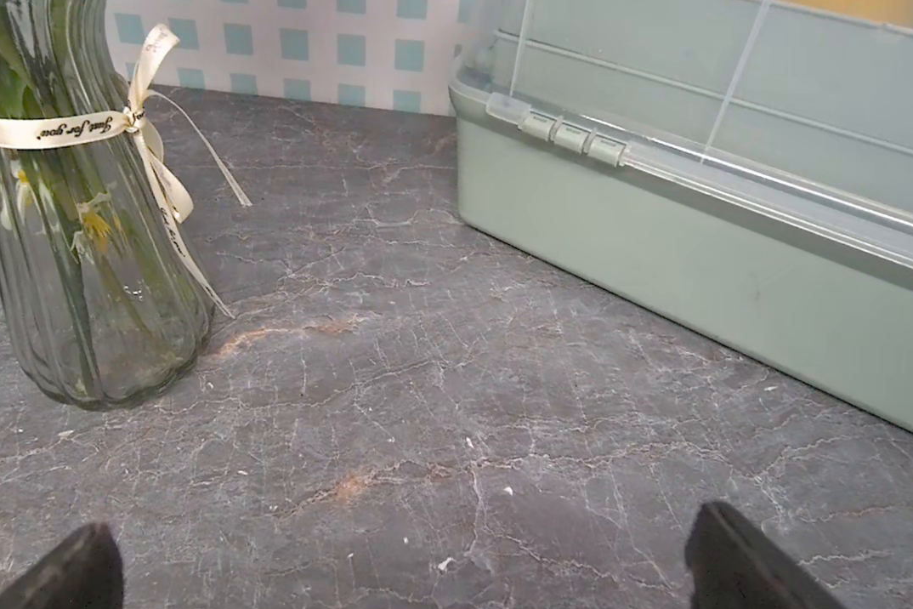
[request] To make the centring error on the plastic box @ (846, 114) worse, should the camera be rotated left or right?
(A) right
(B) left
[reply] (B) left
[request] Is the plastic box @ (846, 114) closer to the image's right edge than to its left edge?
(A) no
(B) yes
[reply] (B) yes
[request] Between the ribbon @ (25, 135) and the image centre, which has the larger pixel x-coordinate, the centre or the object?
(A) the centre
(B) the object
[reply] (A) the centre
